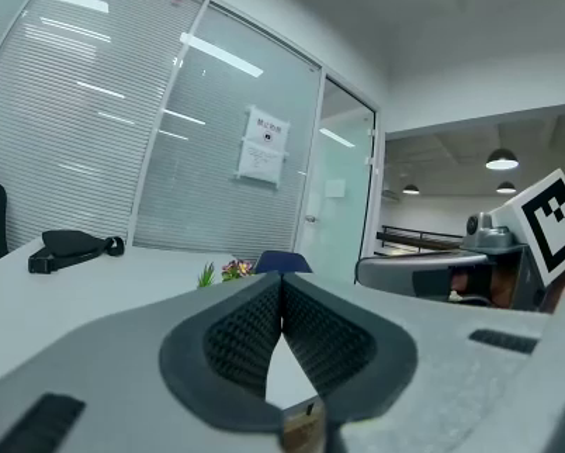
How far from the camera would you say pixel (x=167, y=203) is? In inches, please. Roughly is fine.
41 inches.

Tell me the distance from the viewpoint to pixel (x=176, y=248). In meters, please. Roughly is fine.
1.12 meters.

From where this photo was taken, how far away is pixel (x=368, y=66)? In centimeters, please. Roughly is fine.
180 centimeters.

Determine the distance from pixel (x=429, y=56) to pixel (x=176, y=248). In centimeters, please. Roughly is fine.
303 centimeters.

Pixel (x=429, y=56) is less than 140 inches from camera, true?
Yes.

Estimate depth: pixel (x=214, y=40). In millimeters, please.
944 millimeters.

